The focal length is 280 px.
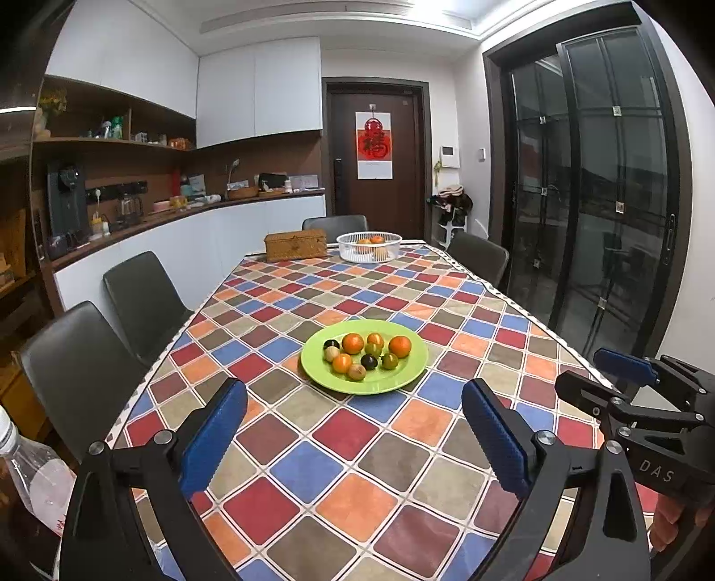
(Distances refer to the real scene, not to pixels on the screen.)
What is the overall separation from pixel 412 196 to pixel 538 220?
1313mm

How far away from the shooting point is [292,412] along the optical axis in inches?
14.63

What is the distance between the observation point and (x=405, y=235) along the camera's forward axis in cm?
267.7

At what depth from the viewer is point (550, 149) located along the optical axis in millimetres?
1197

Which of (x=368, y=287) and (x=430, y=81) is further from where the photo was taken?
(x=430, y=81)

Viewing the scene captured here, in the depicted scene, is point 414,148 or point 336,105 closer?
point 336,105

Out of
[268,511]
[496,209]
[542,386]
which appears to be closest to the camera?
[268,511]

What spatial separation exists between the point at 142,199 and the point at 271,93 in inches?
48.36

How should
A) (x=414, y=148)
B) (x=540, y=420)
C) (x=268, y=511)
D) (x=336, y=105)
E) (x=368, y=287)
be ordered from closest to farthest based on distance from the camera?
(x=268, y=511) < (x=540, y=420) < (x=368, y=287) < (x=336, y=105) < (x=414, y=148)

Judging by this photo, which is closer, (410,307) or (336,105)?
(410,307)

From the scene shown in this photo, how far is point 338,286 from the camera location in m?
0.81

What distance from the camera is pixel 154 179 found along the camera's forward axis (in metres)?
1.54

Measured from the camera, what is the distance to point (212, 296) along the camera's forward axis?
78.7cm

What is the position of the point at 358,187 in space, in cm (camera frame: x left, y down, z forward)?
(-3.2, -109.6, 242.2)

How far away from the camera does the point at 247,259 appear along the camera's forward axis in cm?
115.8

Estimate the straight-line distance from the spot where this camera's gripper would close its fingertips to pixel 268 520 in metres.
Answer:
0.23

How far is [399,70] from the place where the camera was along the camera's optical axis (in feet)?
5.99

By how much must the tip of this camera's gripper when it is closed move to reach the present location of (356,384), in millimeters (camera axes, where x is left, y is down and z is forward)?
(-3, 87, 276)

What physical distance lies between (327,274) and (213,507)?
78.2cm

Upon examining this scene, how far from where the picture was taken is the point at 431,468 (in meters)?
0.28

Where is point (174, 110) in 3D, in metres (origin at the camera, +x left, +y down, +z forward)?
(1.245, -1.337, 1.230)

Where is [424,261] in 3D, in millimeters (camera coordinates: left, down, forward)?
(-270, -163, 1030)

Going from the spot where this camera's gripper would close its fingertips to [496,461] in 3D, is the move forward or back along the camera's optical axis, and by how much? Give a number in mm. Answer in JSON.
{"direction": "back", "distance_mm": 55}

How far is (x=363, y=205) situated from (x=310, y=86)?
1241 millimetres

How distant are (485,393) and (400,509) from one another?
0.23 meters

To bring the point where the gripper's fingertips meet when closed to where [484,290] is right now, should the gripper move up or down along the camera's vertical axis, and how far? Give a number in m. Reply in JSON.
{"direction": "up", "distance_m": 0.074}

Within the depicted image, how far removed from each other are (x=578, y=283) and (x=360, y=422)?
1.53 meters
